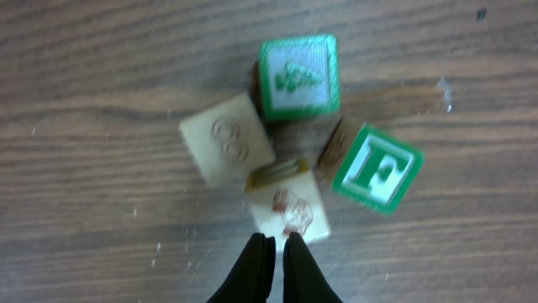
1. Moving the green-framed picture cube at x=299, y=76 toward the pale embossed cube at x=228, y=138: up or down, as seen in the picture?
Down
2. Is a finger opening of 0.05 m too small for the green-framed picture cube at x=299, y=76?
No
